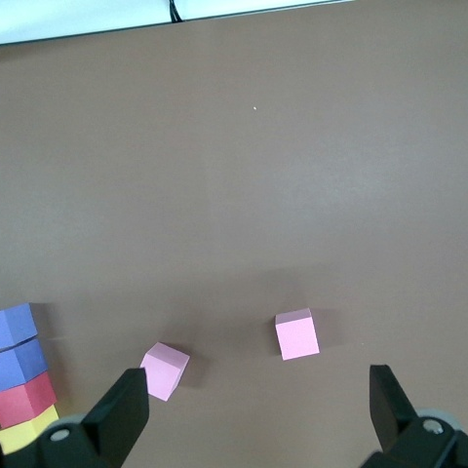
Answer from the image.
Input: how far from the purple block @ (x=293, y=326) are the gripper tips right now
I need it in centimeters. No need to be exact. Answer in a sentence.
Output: I estimate 45 centimeters.
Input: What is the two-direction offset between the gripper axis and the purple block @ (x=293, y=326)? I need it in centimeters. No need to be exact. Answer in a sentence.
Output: Go 3 centimeters to the right and 14 centimeters down.
